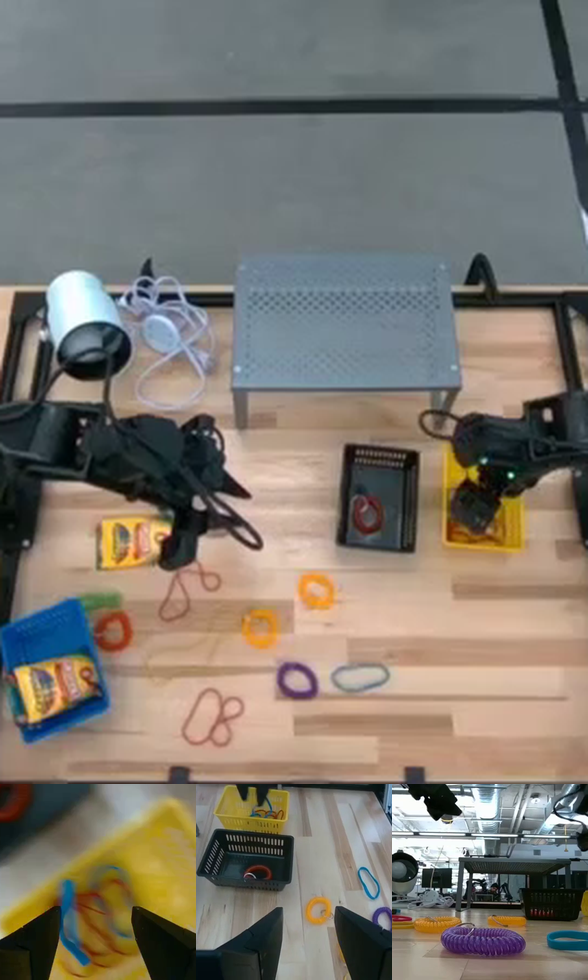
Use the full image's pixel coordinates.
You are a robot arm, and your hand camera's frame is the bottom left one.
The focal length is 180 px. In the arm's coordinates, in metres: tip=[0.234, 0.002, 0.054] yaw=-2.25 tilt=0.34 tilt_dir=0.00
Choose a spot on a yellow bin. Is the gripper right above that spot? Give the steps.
Yellow bin: pixel (188, 854)
Spot straight below the gripper: (105, 896)
Error right in the image ≈ 0.072 m
Error up in the image ≈ 0.040 m
Image right, in the arm's axes = (cos(yaw), sin(yaw)) = (cos(-2.25), sin(-2.25)) = (-0.628, -0.778)
Image up, in the arm's axes = (-sin(yaw), cos(yaw)) = (0.778, -0.628)
Move = error right × image right + error up × image up = 0.072 × (-0.628, -0.778) + 0.040 × (0.778, -0.628) = (-0.014, -0.081) m
Goal = tip + move = (0.234, 0.002) + (-0.014, -0.081) = (0.220, -0.079) m
Length of the move = √((-0.014)² + (-0.081)²) = 0.082 m
Lined up (within 0.02 m)? 0.082 ≥ 0.02, so no
